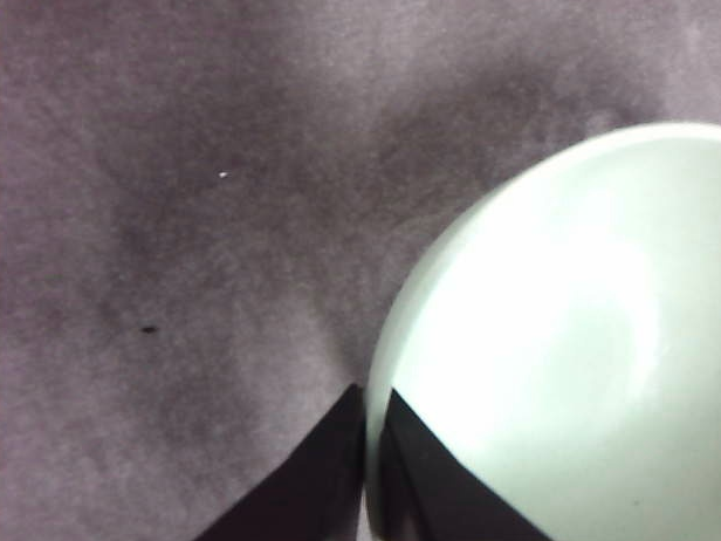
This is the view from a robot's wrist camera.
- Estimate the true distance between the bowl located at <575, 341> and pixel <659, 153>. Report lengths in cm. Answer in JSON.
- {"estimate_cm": 6.6}
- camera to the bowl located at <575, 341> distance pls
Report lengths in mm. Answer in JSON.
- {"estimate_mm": 170}
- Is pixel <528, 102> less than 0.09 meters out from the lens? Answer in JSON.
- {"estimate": false}
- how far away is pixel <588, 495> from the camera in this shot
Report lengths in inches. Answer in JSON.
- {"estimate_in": 6.5}
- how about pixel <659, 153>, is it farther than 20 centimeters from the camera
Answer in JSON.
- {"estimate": false}
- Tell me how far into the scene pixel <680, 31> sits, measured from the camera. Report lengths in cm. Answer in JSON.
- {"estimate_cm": 17.8}
